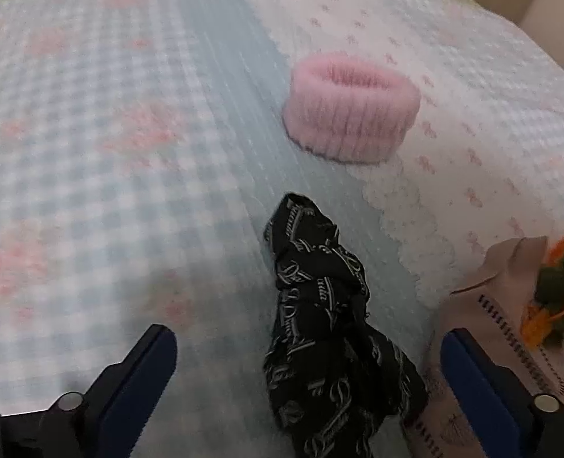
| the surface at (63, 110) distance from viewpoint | 18 centimetres |
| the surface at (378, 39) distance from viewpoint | 29 centimetres |
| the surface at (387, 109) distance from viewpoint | 17 centimetres |
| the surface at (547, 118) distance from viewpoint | 29 centimetres |
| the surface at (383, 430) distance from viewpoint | 12 centimetres |
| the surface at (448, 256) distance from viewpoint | 17 centimetres |
